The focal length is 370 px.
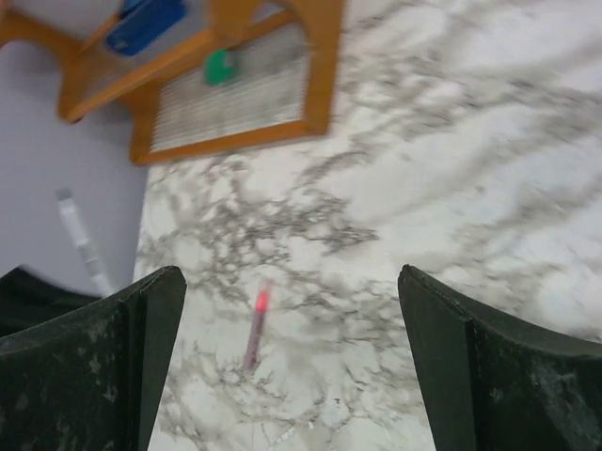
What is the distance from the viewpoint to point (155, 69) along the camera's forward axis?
413mm

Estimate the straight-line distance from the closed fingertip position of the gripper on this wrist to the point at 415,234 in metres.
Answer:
0.222

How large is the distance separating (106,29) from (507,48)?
1.940 feet

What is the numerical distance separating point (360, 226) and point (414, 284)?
0.258 metres

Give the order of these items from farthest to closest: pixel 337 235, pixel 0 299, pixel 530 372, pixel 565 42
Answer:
1. pixel 337 235
2. pixel 565 42
3. pixel 0 299
4. pixel 530 372

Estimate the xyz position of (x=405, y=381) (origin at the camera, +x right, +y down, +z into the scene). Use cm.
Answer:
(9.0, 13.6, 32.5)

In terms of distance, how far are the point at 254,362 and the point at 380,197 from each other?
255mm

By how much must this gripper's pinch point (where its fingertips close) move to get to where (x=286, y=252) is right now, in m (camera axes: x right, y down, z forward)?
(-0.015, 0.010, 0.301)

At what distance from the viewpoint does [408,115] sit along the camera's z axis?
1.203 ft

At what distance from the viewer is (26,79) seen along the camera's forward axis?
0.646m

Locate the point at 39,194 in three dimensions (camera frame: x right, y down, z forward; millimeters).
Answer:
(-475, -61, 654)

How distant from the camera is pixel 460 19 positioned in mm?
345

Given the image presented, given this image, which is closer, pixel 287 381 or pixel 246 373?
pixel 287 381

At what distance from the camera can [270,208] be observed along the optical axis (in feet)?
1.584

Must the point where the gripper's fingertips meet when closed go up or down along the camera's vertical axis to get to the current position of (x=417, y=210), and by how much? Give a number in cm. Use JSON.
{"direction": "up", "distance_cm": 3.6}

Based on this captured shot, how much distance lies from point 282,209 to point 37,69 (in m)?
0.560

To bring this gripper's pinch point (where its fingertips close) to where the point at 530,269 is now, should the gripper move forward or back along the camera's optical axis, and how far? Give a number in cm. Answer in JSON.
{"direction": "forward", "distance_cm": 12.6}

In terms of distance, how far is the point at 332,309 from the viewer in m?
0.391

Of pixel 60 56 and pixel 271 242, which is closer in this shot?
pixel 271 242

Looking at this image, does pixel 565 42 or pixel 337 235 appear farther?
pixel 337 235

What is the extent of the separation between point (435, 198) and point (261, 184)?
247 mm

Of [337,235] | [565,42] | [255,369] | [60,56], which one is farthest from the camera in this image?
[60,56]

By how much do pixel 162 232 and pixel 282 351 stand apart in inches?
14.35

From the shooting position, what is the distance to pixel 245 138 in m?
0.511

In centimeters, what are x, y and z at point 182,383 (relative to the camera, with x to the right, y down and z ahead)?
(-18.5, 23.6, 55.5)

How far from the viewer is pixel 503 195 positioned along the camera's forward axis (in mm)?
295

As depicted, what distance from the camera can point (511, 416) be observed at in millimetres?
68
